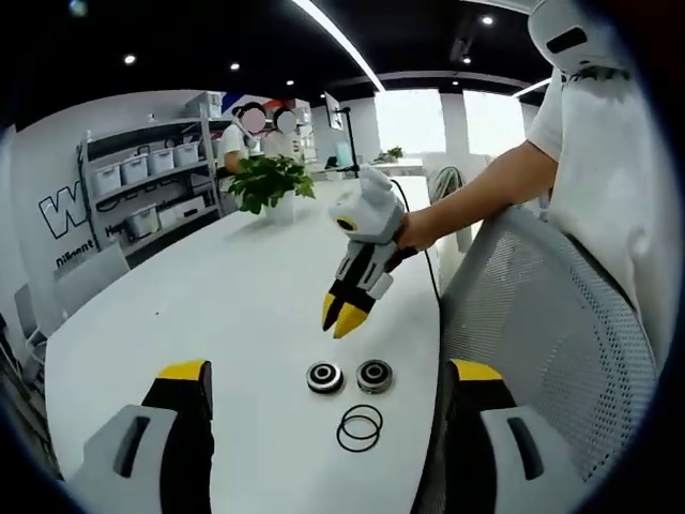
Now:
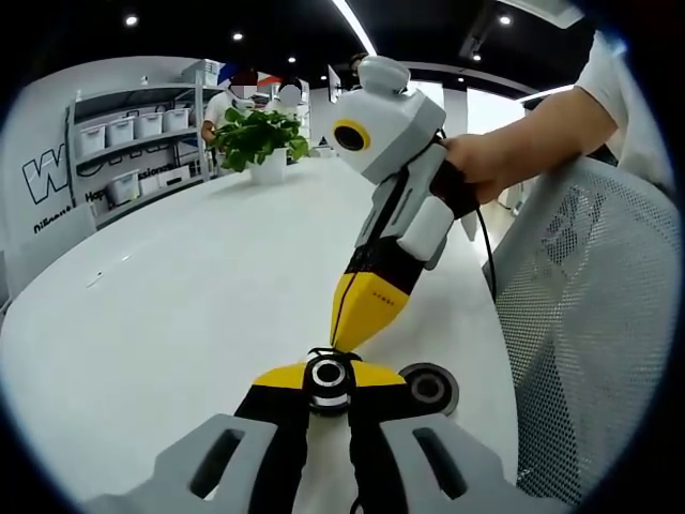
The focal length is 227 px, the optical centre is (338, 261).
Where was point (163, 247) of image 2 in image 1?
[208, 291]
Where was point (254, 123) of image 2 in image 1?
[264, 172]
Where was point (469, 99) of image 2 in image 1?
[466, 101]
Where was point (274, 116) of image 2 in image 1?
[281, 161]
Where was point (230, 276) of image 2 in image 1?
[268, 314]
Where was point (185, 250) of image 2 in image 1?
[229, 293]
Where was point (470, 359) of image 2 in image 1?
[409, 359]
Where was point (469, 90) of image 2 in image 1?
[465, 92]
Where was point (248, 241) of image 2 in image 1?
[276, 285]
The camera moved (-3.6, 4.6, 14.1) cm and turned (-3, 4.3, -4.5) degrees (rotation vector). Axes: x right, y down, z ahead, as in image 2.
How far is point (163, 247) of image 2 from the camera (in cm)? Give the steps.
In image 1: (208, 291)
Lens distortion: too large to triangulate
Estimated depth ≈ 32.6 cm
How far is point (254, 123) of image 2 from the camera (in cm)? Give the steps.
In image 1: (264, 172)
Lens distortion: too large to triangulate
Estimated depth ≈ 63.0 cm
